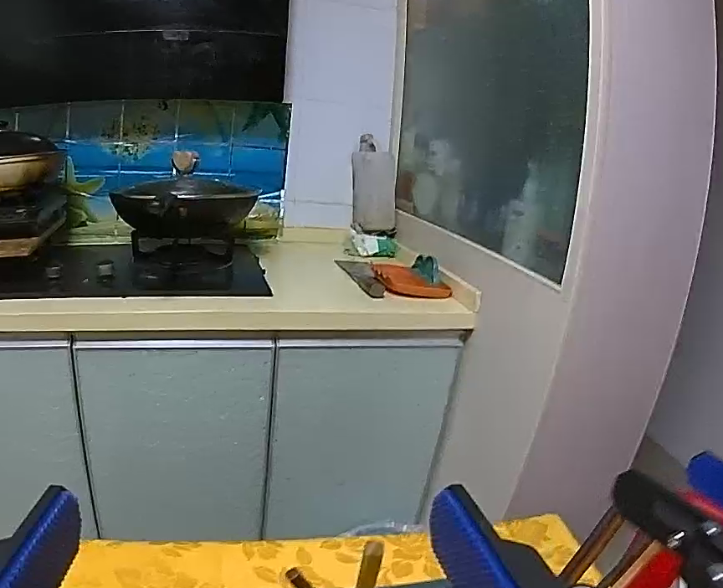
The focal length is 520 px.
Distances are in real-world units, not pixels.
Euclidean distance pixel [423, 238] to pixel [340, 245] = 27.6cm
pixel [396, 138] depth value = 144.0cm
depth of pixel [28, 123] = 110.7cm
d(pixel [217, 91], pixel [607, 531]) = 118.2cm
